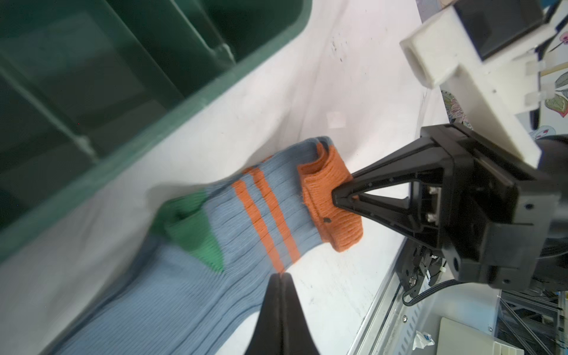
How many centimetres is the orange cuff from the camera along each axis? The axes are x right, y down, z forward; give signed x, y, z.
(3.2, 0.1, 14.9)
